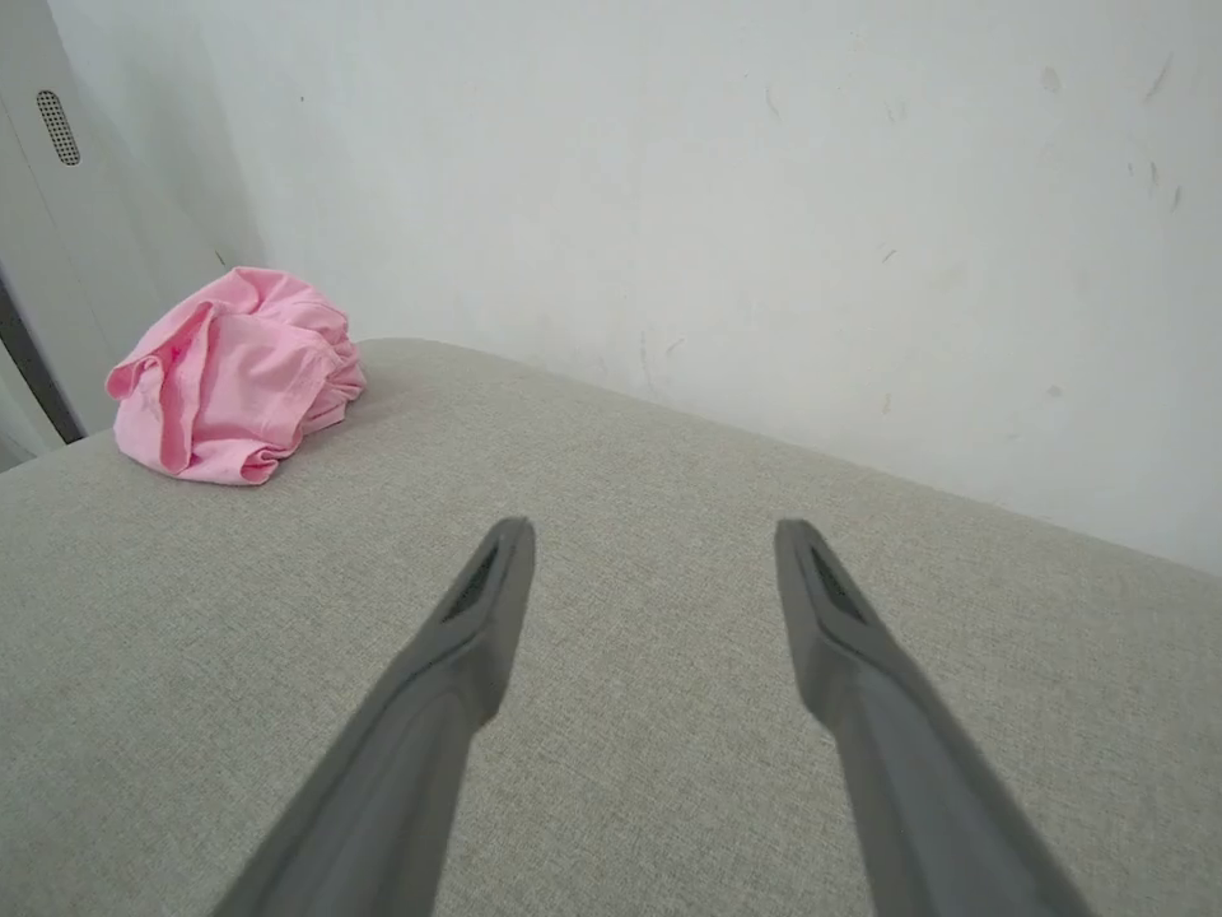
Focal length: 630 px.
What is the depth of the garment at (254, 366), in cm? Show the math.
Real span ~ 16.2 cm
Edge pixels: (136, 460), (333, 305)
Span in the image = sqrt((333 - 136)**2 + (460 - 305)**2) = 251 px
Depth = focal length * real span / span in the image = 630 * 16.2 / 251 = 40.7 cm
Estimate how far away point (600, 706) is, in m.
0.255
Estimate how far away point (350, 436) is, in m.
0.443
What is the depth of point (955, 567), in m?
0.349
